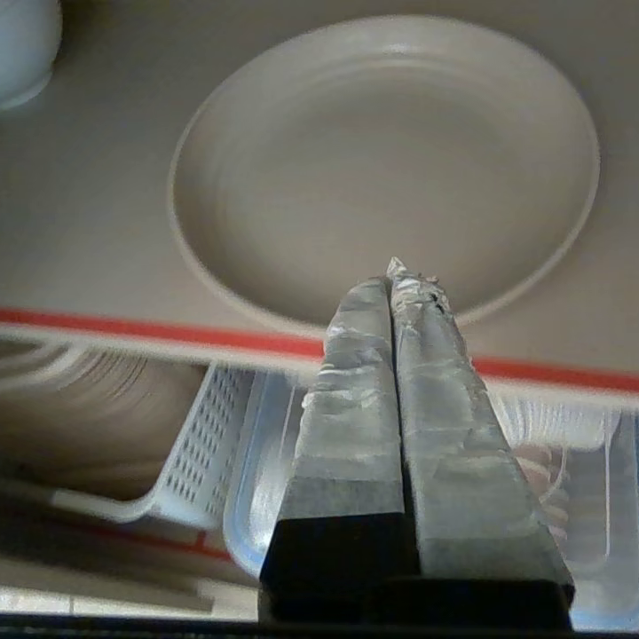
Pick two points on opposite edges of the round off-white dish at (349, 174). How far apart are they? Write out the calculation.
True size ~ 20.3 cm
Edges: (169, 188), (599, 157)
Apparent size = sqrt((599 - 169)**2 + (188 - 157)**2) = 431 px
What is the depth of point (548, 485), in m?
0.448
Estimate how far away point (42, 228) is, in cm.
31.8
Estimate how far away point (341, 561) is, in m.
0.068
